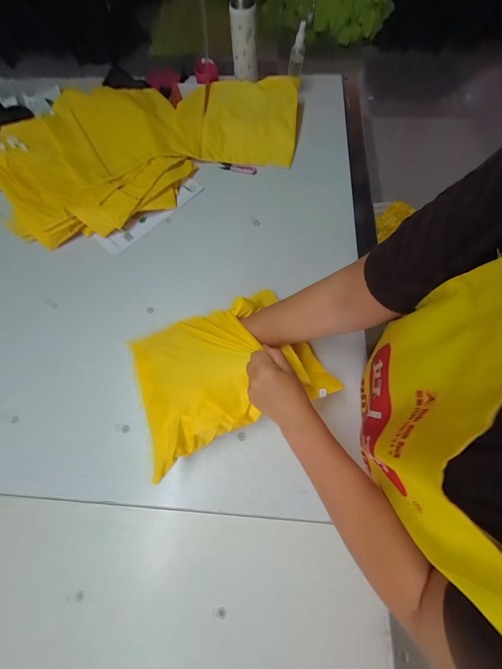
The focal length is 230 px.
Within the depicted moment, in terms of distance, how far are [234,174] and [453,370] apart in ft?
2.196

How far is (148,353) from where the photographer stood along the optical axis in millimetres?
410

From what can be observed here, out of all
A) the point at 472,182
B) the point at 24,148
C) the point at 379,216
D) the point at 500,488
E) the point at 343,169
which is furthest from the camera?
the point at 379,216

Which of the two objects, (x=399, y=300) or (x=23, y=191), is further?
(x=23, y=191)

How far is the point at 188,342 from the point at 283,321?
172mm

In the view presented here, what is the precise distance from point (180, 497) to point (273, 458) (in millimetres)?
171

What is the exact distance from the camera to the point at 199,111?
0.601m

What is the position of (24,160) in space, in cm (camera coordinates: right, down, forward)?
(-56.7, -43.4, 57.4)

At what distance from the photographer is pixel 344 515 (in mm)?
241

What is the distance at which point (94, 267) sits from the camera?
1.867ft

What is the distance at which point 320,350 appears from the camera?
1.511 ft

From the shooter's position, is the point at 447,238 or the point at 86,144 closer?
the point at 447,238

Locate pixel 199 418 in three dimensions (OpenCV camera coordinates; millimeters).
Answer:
(-77, 126, 343)

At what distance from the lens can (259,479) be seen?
15.66 inches

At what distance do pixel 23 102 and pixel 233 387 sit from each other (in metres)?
1.134

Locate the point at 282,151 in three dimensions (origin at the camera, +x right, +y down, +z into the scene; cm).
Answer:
(9.4, -55.0, 69.2)

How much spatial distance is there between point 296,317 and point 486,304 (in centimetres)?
19.6

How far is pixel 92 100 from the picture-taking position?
61.3 centimetres

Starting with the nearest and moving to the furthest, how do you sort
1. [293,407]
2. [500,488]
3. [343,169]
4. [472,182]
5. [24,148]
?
[500,488], [472,182], [293,407], [24,148], [343,169]

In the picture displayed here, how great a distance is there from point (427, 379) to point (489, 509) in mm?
89

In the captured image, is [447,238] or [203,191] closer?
[447,238]

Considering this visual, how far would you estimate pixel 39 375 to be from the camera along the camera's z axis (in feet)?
1.760

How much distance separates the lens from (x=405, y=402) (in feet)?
0.704
